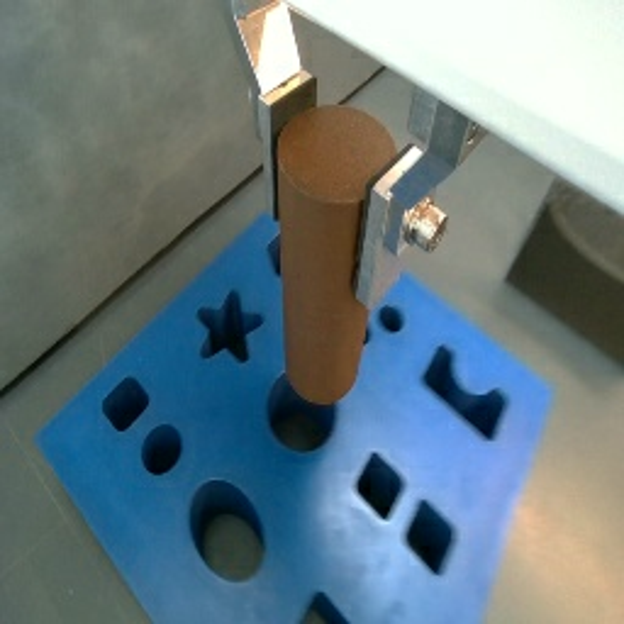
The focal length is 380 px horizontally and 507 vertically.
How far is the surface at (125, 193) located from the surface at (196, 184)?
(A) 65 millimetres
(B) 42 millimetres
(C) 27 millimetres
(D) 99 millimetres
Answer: A
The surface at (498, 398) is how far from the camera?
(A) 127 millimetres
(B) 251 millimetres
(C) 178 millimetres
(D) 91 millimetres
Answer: B
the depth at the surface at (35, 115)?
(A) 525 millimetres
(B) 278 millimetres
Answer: B
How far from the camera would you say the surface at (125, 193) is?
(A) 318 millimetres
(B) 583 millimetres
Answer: A
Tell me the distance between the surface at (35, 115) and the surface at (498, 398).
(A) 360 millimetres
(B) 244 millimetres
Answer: A
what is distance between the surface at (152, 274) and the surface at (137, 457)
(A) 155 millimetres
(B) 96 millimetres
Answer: A
